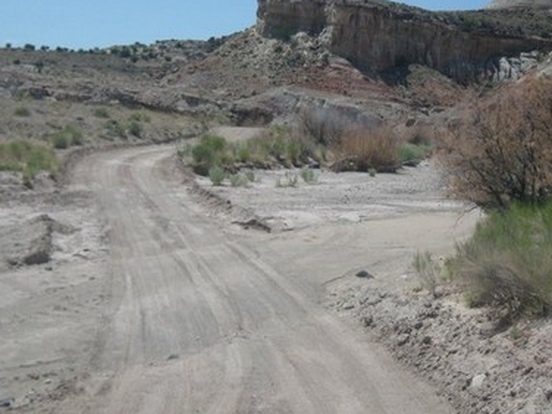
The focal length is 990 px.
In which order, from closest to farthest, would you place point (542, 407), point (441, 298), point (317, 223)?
1. point (542, 407)
2. point (441, 298)
3. point (317, 223)

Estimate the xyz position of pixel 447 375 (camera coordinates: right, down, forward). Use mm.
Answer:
(1724, 1695, 9983)

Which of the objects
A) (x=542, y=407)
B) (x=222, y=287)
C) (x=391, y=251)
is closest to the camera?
(x=542, y=407)

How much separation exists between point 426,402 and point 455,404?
10.9 inches

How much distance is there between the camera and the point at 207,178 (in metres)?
34.3

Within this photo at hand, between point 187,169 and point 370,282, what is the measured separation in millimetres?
22151

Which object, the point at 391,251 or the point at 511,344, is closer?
the point at 511,344

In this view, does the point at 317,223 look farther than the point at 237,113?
No

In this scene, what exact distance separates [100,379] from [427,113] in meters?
57.5

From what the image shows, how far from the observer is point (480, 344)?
10.2 metres

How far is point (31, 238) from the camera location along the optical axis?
59.4 ft

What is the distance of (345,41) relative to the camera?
77.9 m

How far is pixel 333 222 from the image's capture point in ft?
75.2

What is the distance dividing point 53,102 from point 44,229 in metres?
48.4

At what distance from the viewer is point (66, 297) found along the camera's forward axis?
46.4 feet

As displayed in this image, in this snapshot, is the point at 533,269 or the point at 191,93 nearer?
the point at 533,269

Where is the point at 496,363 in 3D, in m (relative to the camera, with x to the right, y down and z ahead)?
(2.13, 1.51, 9.56)

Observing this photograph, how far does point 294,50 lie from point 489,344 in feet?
233

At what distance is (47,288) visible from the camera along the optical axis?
1476 cm

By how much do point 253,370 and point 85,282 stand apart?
5647 millimetres

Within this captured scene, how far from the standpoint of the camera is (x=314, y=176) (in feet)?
118

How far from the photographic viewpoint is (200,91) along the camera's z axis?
78938mm

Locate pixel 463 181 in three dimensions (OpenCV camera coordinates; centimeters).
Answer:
(304, -42, 1616)
